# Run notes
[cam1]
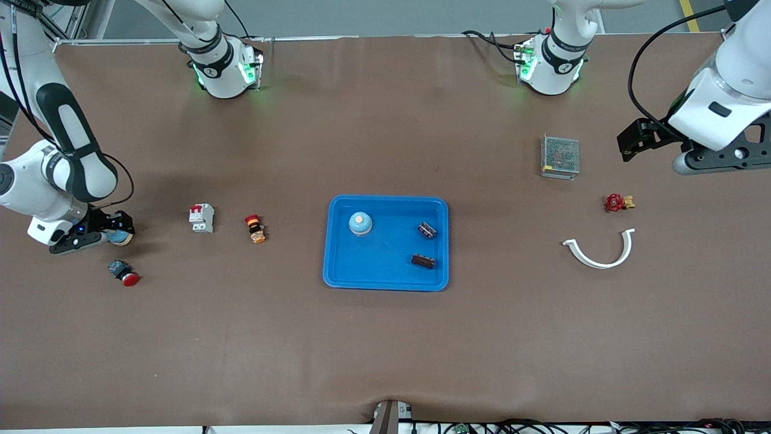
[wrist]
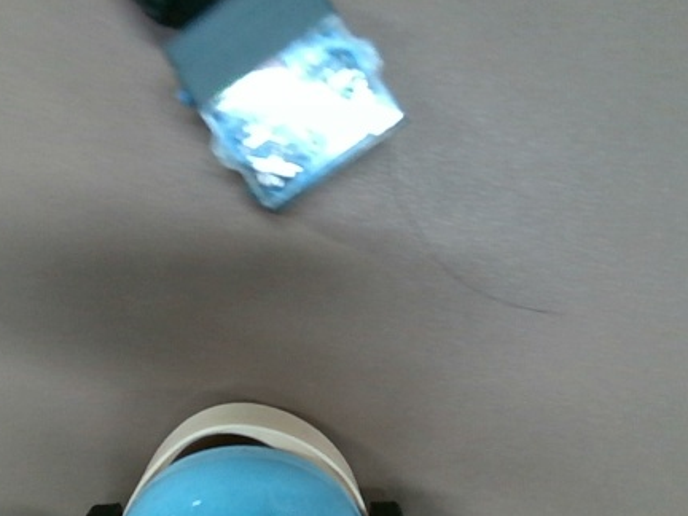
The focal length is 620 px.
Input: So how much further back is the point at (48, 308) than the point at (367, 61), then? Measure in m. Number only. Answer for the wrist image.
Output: 0.025
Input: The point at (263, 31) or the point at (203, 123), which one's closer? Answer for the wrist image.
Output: point at (263, 31)
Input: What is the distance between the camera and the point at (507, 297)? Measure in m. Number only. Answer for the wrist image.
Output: 0.155
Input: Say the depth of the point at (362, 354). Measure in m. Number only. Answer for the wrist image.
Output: 0.153
